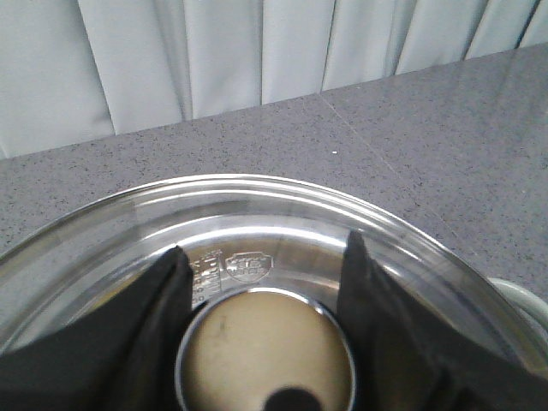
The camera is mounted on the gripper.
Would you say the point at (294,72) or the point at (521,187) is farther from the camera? The point at (294,72).
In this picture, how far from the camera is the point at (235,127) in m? ~0.524m.
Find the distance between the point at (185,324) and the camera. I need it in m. ~0.107m.
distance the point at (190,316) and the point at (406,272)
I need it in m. ~0.116m.
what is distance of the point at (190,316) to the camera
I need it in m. ~0.108m.
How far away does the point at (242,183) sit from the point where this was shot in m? ~0.199m.
